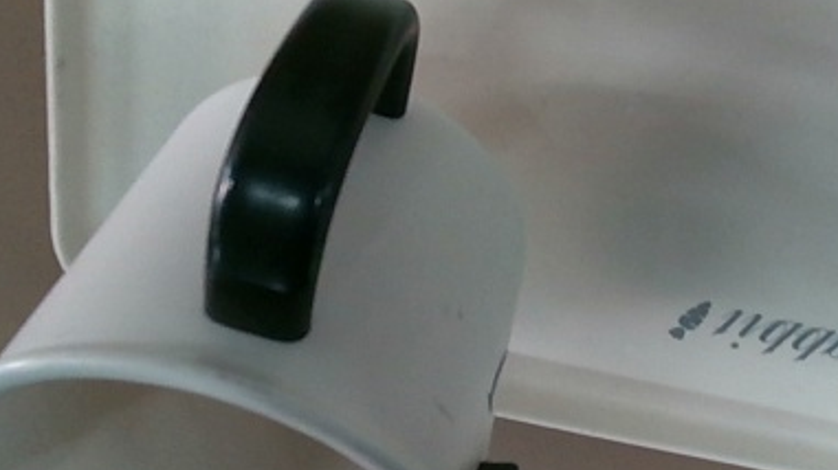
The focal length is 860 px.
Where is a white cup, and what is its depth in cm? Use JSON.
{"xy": [150, 446], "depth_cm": 19.2}
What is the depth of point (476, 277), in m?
0.172
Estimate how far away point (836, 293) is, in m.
0.263
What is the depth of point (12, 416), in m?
0.159
